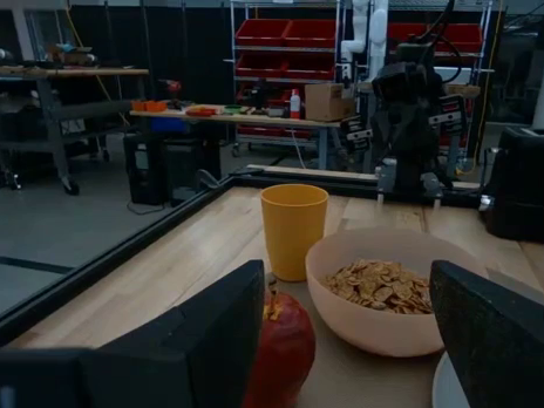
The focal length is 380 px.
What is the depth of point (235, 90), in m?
5.073
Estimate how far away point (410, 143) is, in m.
0.574
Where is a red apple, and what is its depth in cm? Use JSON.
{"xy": [285, 357], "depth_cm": 24.6}
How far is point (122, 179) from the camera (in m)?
3.829
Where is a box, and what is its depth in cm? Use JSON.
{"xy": [330, 107], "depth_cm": 280.7}
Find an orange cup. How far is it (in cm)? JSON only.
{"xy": [298, 206], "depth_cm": 41.6}
